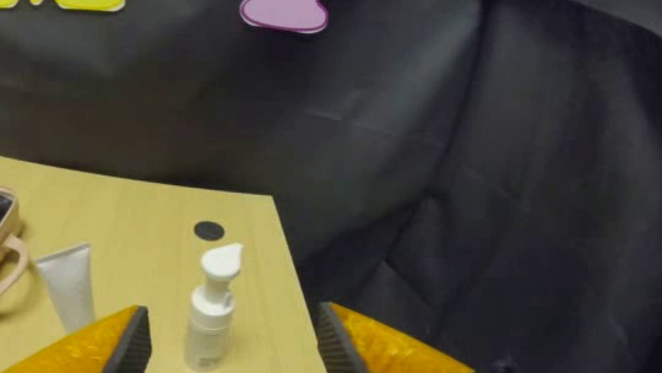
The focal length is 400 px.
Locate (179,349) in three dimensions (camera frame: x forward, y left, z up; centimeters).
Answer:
(45.3, 18.1, -24.1)

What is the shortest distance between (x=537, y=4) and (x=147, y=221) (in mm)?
911

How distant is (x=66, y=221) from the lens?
583mm

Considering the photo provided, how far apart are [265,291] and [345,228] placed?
39.1 centimetres

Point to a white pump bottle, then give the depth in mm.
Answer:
[211,308], 363 mm

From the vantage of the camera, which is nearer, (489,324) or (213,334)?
(213,334)

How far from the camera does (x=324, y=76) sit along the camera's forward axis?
74.4 centimetres

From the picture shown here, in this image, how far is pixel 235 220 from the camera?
2.466ft

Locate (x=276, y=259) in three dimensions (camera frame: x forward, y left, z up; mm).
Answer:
(690, 91, -144)

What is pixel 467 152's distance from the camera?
2.931ft

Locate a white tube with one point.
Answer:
(68, 284)

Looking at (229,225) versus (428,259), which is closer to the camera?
(229,225)

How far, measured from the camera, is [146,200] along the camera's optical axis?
713 millimetres

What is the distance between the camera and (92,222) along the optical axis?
1.988ft

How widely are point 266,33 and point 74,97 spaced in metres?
0.390

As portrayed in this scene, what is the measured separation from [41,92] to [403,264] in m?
0.974

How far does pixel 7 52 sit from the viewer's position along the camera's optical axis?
536mm

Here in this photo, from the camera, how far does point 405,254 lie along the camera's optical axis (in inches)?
41.24

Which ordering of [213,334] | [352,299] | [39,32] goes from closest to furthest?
1. [213,334]
2. [39,32]
3. [352,299]
